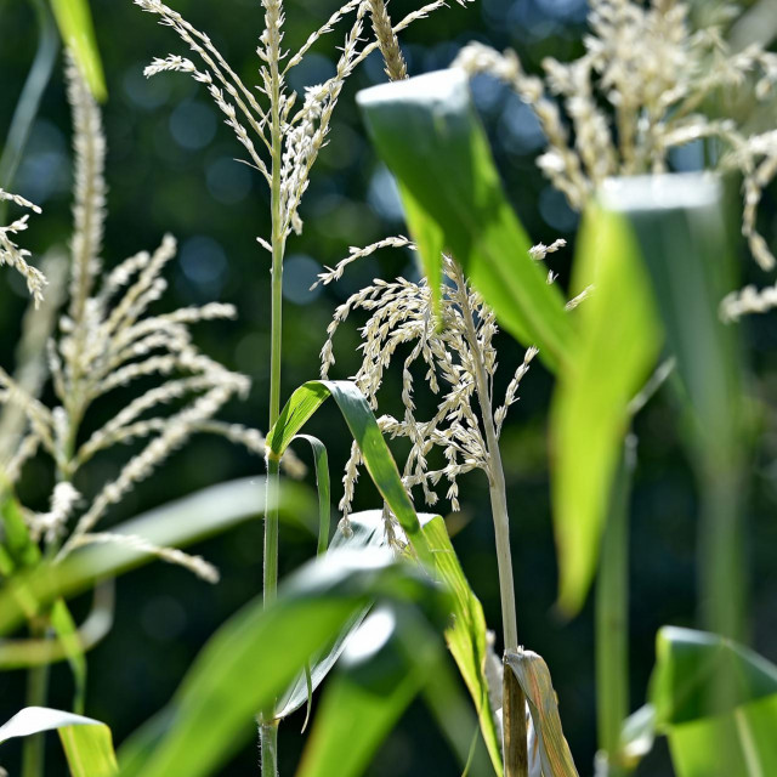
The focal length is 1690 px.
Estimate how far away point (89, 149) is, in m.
1.550
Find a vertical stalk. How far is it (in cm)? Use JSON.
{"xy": [502, 560], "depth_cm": 166.7}
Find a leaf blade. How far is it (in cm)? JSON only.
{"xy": [464, 200], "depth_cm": 113.6}
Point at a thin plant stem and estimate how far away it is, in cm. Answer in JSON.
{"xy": [613, 618], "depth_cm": 111.3}
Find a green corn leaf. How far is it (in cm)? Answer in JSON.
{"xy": [701, 364], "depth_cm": 98.9}
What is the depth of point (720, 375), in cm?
98.8
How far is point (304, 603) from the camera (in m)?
1.045
